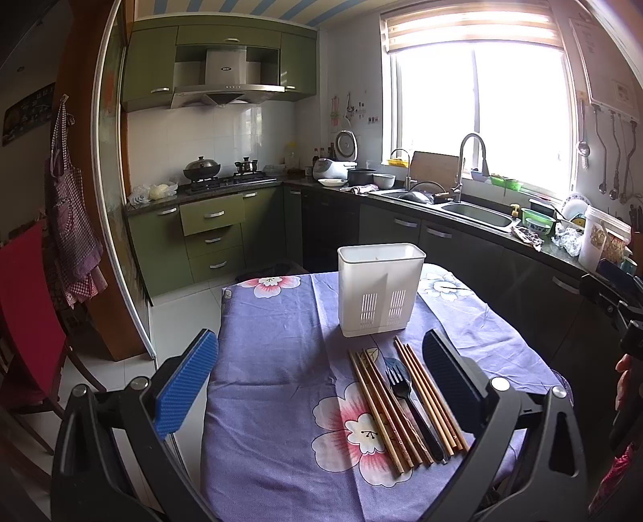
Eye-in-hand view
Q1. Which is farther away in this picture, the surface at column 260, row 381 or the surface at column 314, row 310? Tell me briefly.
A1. the surface at column 314, row 310

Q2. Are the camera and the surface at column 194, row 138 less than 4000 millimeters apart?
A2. Yes

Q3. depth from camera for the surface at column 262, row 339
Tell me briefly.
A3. About 434 millimeters from the camera.

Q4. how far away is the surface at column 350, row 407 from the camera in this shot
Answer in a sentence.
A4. It's 303 millimeters away.

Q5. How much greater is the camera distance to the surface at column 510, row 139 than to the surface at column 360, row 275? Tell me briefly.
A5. Around 646 millimeters, I think.

